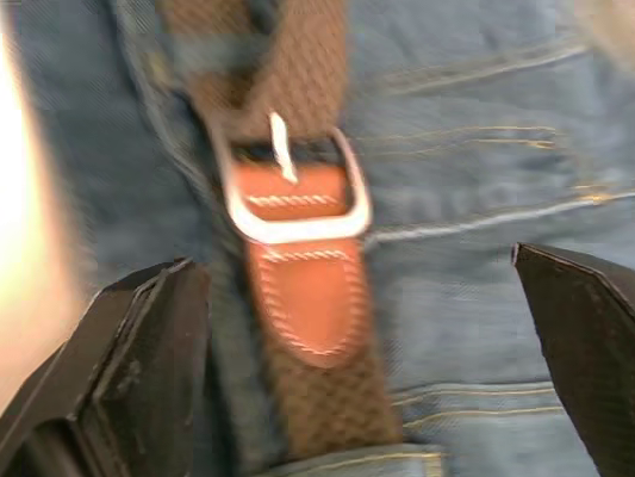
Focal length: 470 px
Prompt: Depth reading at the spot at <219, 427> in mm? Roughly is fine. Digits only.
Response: 122

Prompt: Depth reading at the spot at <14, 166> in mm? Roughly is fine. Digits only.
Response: 140

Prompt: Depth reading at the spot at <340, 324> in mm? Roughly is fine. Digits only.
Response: 132

